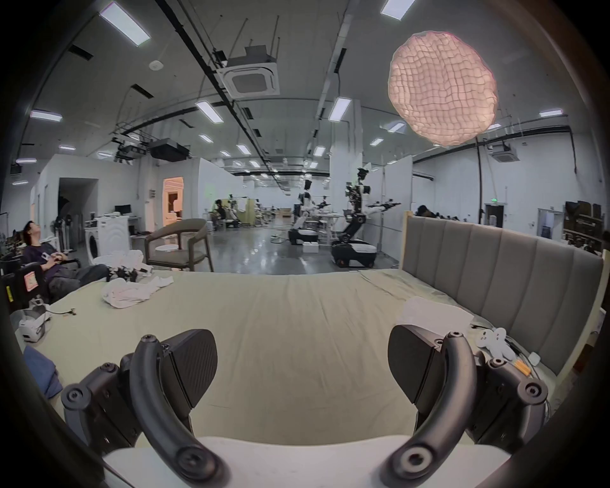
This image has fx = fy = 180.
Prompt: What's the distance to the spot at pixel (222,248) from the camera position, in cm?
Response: 397.8 cm

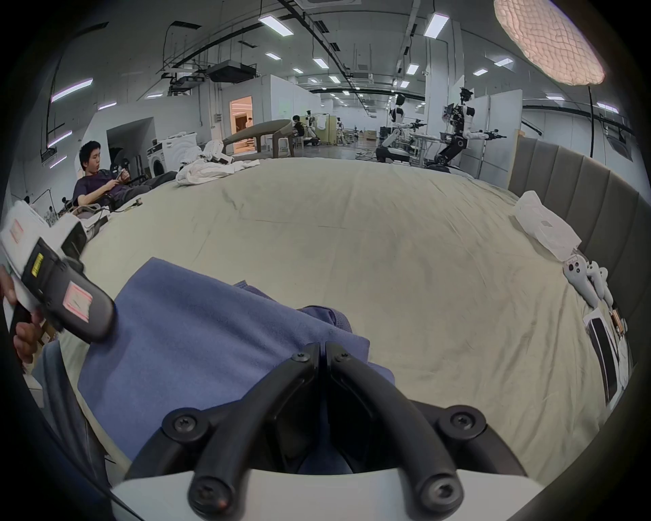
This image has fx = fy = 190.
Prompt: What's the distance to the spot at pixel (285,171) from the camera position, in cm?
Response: 63.5 cm

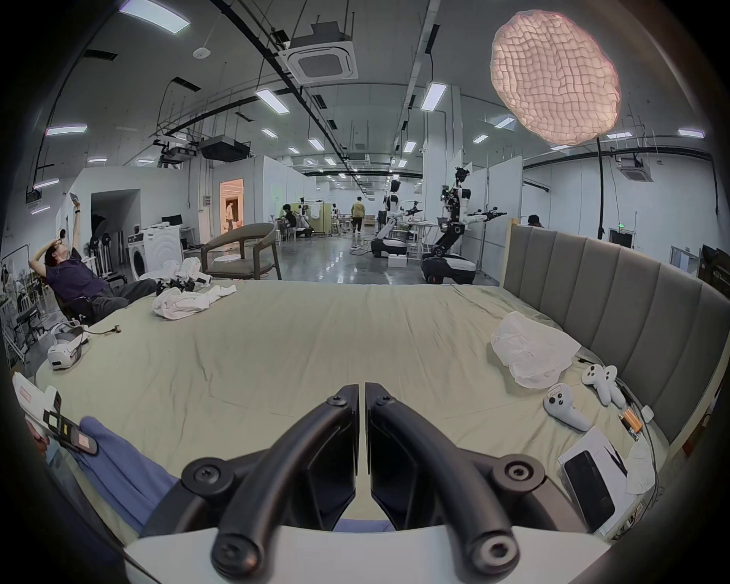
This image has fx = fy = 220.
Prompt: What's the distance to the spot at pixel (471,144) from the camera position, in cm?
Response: 590.0 cm

